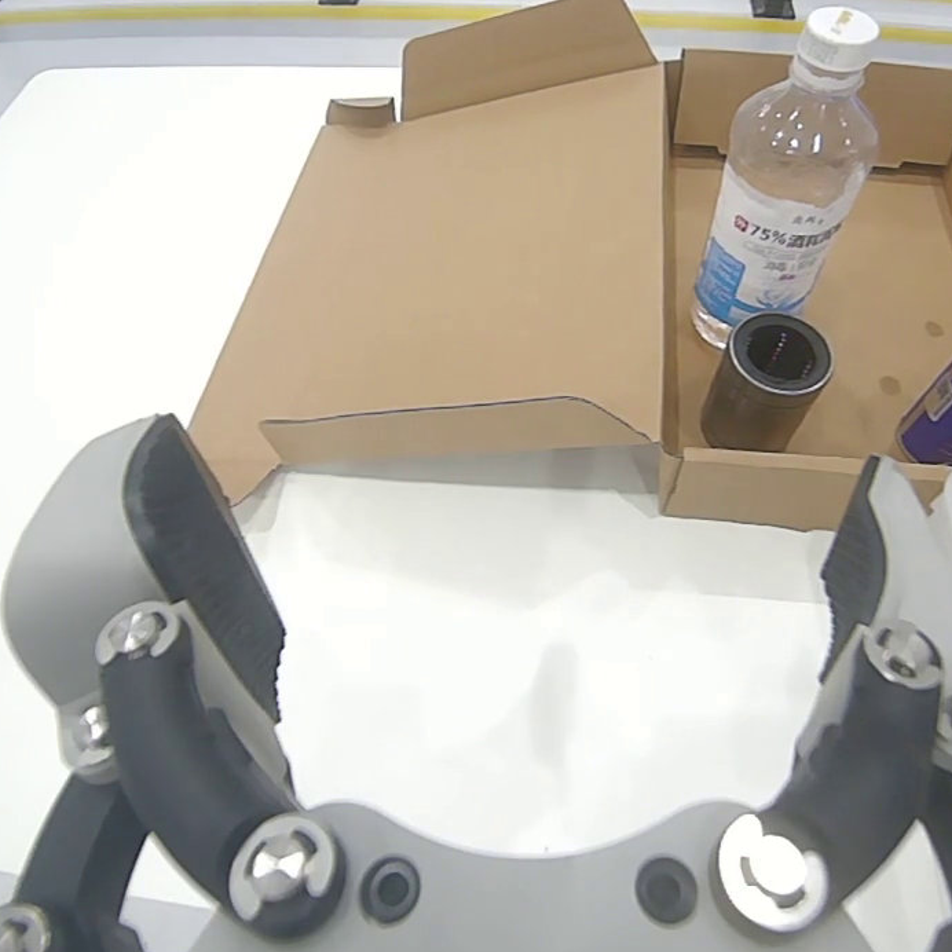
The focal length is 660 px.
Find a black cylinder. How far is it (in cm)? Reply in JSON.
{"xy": [776, 368], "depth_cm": 33.7}
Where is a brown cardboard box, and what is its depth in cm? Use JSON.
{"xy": [476, 273], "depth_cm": 38.9}
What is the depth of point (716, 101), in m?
0.463
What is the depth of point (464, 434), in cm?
29.8
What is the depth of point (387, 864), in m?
0.061
